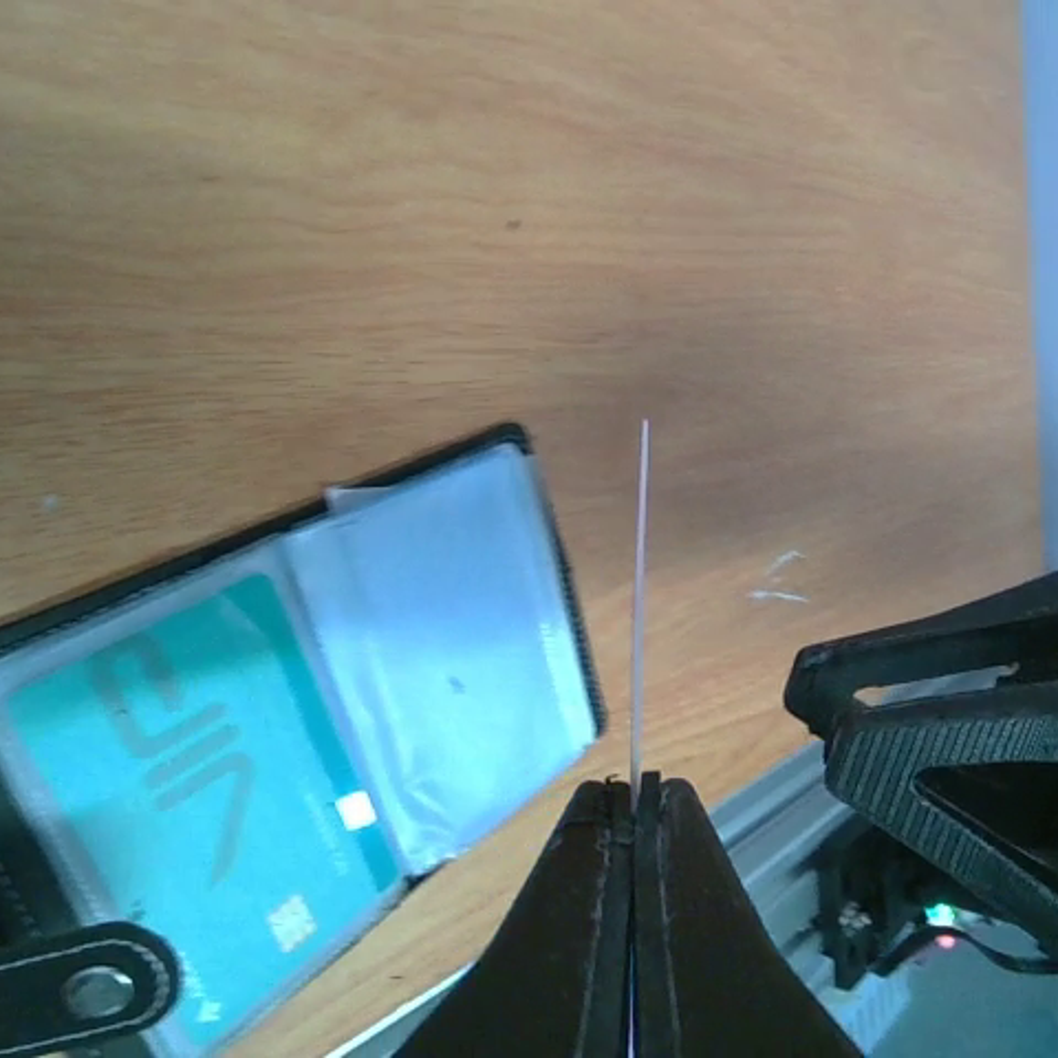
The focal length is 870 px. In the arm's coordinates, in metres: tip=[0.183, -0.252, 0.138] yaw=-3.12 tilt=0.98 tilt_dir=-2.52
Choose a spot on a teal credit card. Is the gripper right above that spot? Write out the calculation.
Teal credit card: at (206, 810)
Spot straight below the gripper: (170, 698)
Gap right in the image ~ 0.007 m
Gap up in the image ~ -0.024 m
Image right, in the arm's axes = (cos(yaw), sin(yaw)) = (cos(-3.12), sin(-3.12)) = (-1.000, -0.022)
Image up, in the arm's axes = (-sin(yaw), cos(yaw)) = (0.022, -1.000)
Move = gap right * image right + gap up * image up = 0.007 * (-1.000, -0.022) + (-0.024) * (0.022, -1.000) = (-0.008, 0.024) m
Goal = tip + move = (0.183, -0.252) + (-0.008, 0.024) = (0.175, -0.228) m
Distance to move = sqrt((-0.008)**2 + 0.024**2) = 0.025 m
Lined up (within 0.02 m)? 0.025 >= 0.02, so no
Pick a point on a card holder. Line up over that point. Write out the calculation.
Card holder: at (210, 759)
Spot straight below the gripper: (170, 698)
Gap right in the image ~ 0.009 m
Gap up in the image ~ -0.013 m
Image right, in the arm's axes = (cos(yaw), sin(yaw)) = (cos(-3.12), sin(-3.12)) = (-1.000, -0.022)
Image up, in the arm's axes = (-sin(yaw), cos(yaw)) = (0.022, -1.000)
Move = gap right * image right + gap up * image up = 0.009 * (-1.000, -0.022) + (-0.013) * (0.022, -1.000) = (-0.009, 0.013) m
Goal = tip + move = (0.183, -0.252) + (-0.009, 0.013) = (0.174, -0.239) m
Distance to move = sqrt((-0.009)**2 + 0.013**2) = 0.016 m
Lined up already (within 0.02 m)? 0.016 < 0.02, so yes
